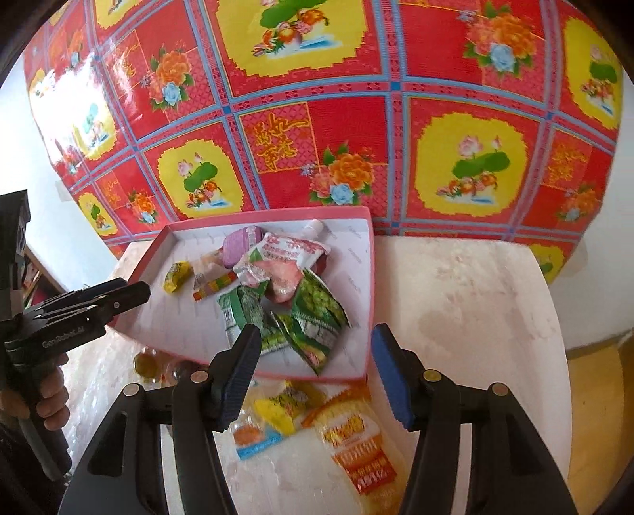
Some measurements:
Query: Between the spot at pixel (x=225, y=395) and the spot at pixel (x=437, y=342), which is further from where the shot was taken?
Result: The spot at pixel (x=437, y=342).
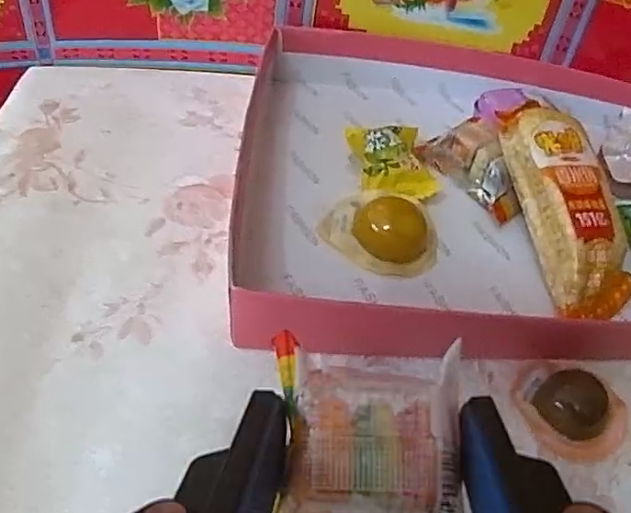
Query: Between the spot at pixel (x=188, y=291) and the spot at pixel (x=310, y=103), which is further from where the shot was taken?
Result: The spot at pixel (x=310, y=103).
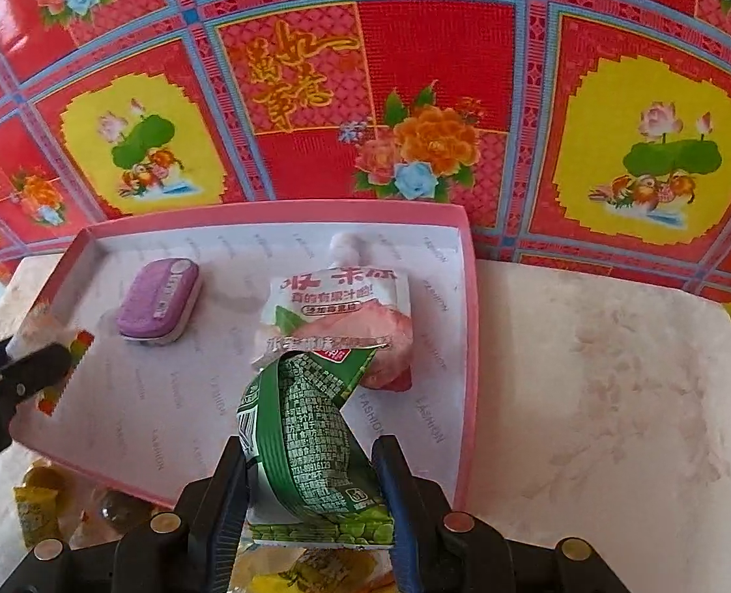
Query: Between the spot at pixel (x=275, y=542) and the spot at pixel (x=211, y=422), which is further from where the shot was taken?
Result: The spot at pixel (x=211, y=422).
